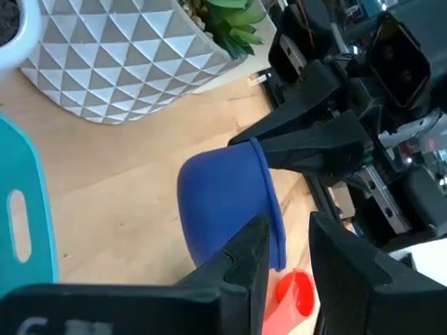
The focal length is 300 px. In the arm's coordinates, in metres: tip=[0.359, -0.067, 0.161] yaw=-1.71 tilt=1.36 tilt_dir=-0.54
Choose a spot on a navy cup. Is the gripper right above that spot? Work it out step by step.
Navy cup: pixel (226, 210)
Where the gripper would land: (14, 304)
Error right in the picture ≈ 0.013 m
Error up in the picture ≈ 0.028 m
Picture right, in the arm's axes = (cos(yaw), sin(yaw)) = (cos(-1.71), sin(-1.71)) = (-0.139, -0.990)
Picture up, in the arm's axes = (-sin(yaw), cos(yaw)) = (0.990, -0.139)
Move = error right · picture right + error up · picture up = 0.013 · (-0.139, -0.990) + 0.028 · (0.990, -0.139) = (0.026, -0.017) m
Goal = tip + move = (0.359, -0.067) + (0.026, -0.017) = (0.385, -0.084) m
Length of the move = √(0.026² + (-0.017)²) = 0.031 m
Lined up (within 0.02 m)? 0.031 ≥ 0.02, so no
